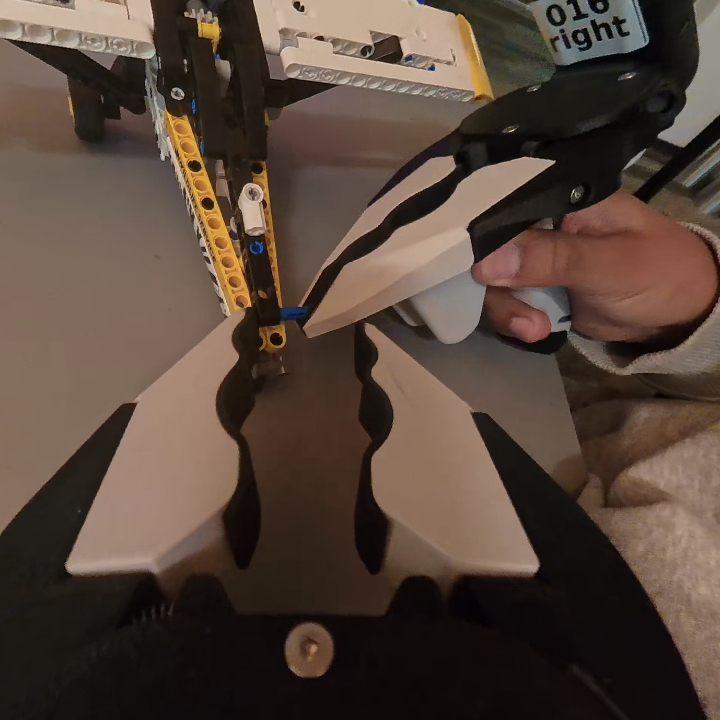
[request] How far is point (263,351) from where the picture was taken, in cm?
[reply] Roughly 15.9 cm from the viewpoint.
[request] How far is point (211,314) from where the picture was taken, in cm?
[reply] Roughly 19.4 cm from the viewpoint.
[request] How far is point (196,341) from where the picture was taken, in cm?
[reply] Roughly 18.4 cm from the viewpoint.
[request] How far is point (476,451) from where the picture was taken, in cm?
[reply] Roughly 8.6 cm from the viewpoint.
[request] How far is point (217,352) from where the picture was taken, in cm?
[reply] Roughly 10.9 cm from the viewpoint.
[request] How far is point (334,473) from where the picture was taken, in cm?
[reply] Roughly 17.8 cm from the viewpoint.
